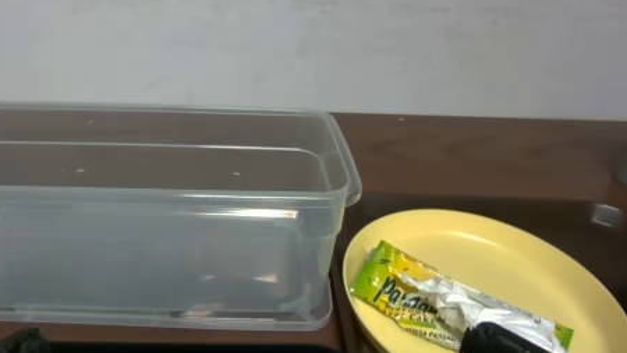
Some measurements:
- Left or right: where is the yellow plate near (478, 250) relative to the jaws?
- right
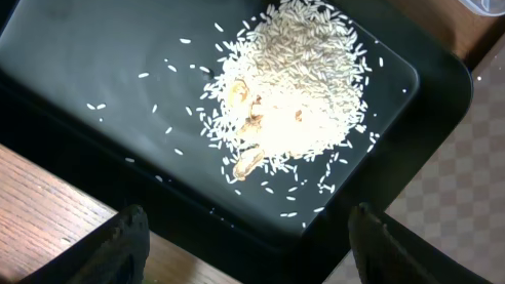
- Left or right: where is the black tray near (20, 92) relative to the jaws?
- left
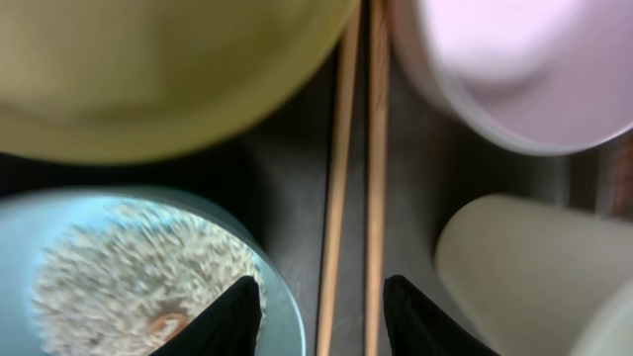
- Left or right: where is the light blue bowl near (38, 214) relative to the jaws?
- left
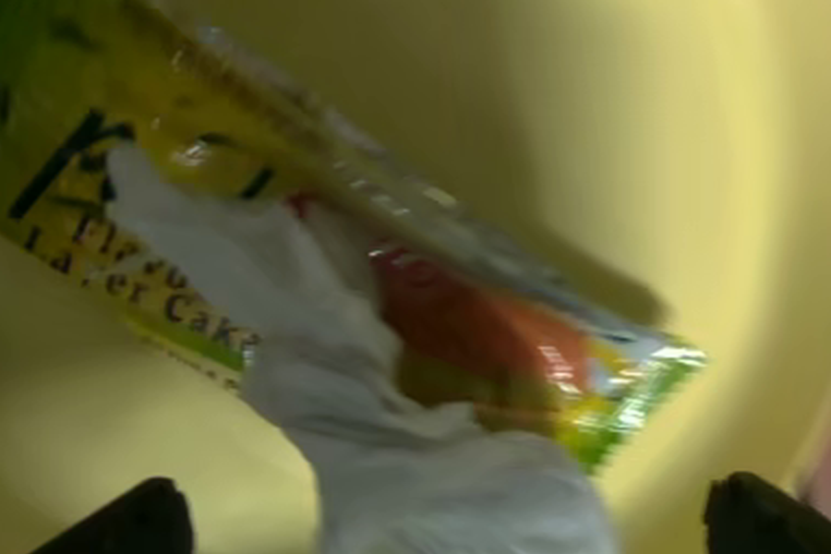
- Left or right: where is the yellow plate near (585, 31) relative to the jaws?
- right
